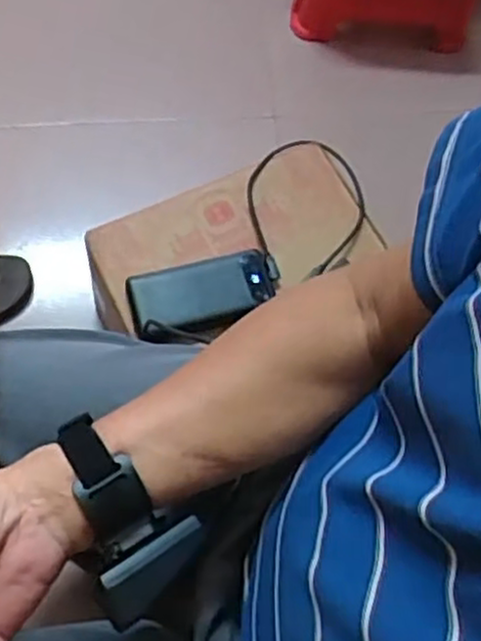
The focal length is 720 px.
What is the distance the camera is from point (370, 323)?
16.74 inches

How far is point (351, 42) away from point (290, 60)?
0.103m

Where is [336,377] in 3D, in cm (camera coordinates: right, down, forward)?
(5.6, 3.2, 43.7)

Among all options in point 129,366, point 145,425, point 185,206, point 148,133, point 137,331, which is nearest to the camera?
point 145,425

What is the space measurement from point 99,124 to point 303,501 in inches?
32.09

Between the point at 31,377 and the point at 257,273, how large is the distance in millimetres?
322

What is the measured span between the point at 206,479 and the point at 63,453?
8.4 centimetres

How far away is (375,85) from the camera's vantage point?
1.143 metres

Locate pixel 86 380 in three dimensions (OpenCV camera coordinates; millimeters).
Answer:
(-118, 45, 548)

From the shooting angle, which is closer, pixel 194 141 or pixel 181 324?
pixel 181 324

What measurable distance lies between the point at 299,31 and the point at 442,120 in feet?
0.877

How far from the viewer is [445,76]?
3.760 feet

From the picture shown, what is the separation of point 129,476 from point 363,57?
93.3cm

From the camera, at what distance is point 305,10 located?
3.721 feet

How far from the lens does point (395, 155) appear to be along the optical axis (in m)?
1.153

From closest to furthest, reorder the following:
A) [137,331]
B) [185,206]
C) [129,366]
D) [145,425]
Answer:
[145,425]
[129,366]
[137,331]
[185,206]

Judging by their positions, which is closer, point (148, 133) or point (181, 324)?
point (181, 324)

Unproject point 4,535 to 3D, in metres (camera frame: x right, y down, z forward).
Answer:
(-0.125, 0.113, 0.384)

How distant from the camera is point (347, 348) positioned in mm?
431

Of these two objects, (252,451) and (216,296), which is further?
(216,296)

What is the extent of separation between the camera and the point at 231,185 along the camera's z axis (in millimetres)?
832

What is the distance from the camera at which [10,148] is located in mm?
1095

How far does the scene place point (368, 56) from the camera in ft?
3.751
